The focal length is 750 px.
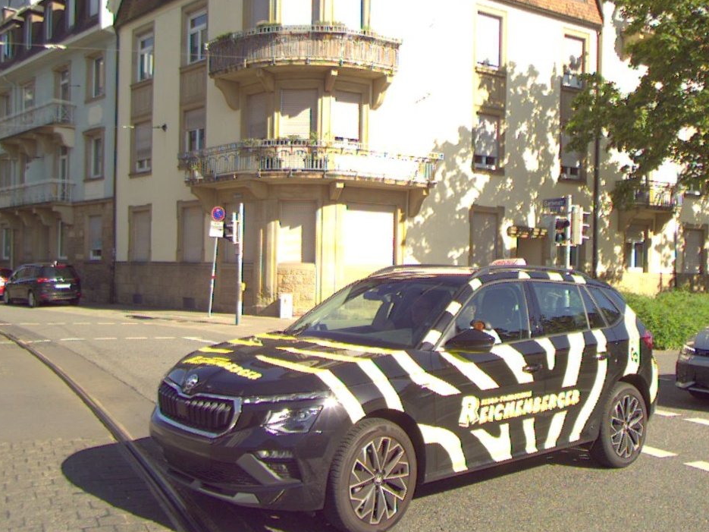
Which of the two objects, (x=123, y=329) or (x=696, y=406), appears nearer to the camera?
(x=696, y=406)

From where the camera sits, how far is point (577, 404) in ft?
18.2

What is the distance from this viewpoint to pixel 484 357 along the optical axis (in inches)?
196

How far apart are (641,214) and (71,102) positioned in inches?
996

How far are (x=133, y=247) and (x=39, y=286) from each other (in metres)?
3.86

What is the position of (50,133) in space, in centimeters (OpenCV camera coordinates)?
(-1425, -593, 3481)

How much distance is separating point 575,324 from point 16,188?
35.2 metres

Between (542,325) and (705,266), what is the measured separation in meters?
32.3

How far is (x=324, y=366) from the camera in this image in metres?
4.11

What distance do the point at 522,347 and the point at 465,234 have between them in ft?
70.9

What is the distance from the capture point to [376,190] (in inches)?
960

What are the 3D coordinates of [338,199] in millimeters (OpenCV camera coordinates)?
(-507, -2034, 23685)

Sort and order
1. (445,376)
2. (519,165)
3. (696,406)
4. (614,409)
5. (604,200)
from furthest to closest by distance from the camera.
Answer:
(604,200) → (519,165) → (696,406) → (614,409) → (445,376)

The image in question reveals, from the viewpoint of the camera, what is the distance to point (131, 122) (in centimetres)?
2991

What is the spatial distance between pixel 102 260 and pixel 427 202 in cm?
1436

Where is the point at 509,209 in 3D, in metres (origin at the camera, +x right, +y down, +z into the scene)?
(5.69, -2.00, 27.61)

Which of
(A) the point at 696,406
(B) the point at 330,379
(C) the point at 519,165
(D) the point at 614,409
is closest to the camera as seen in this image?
(B) the point at 330,379

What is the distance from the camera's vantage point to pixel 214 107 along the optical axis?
2559cm

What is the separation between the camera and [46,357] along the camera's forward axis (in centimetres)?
1139

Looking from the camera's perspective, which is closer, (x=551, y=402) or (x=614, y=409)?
(x=551, y=402)

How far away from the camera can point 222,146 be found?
25.1m

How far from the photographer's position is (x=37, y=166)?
35808 mm

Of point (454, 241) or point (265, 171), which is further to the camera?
point (454, 241)
